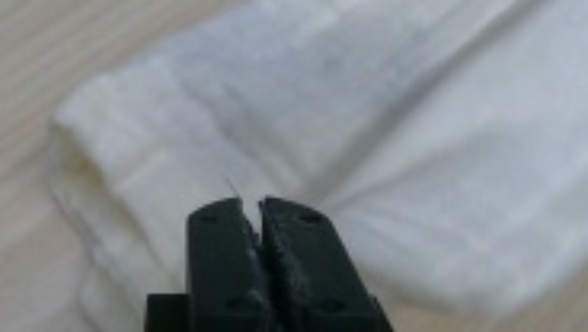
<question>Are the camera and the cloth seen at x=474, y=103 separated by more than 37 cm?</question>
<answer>no</answer>
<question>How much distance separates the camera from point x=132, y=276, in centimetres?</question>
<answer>about 15.7 cm</answer>
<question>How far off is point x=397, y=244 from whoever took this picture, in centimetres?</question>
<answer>about 13.7 cm</answer>
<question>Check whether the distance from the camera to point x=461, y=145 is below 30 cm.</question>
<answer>yes</answer>
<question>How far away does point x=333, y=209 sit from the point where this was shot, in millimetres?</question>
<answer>about 154 mm</answer>
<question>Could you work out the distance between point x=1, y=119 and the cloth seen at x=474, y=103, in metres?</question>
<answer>about 0.120 m</answer>
